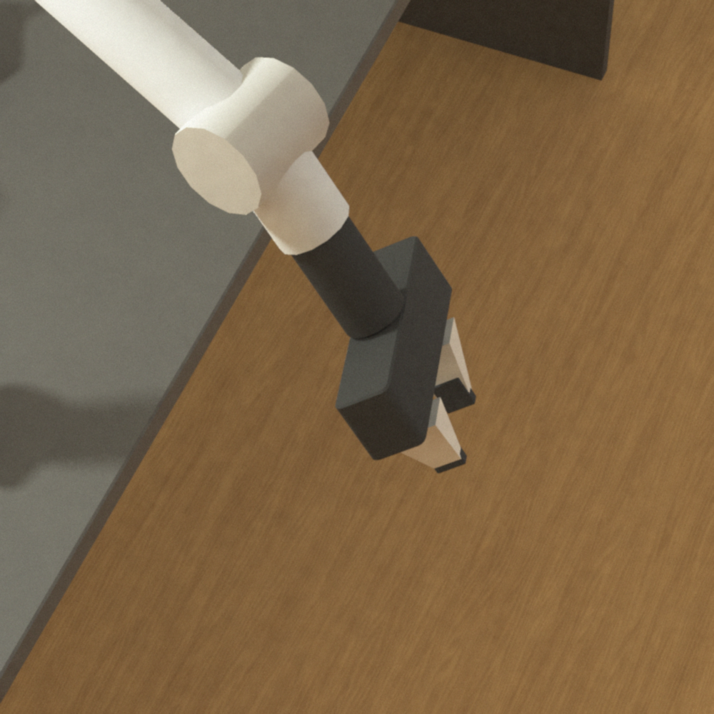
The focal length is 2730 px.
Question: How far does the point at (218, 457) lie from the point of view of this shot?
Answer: 2.99 m.

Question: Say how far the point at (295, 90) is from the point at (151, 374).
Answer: 0.64 m.

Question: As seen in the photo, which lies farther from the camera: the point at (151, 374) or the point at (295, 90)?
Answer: The point at (151, 374).

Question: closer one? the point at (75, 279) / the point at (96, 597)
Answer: The point at (75, 279).

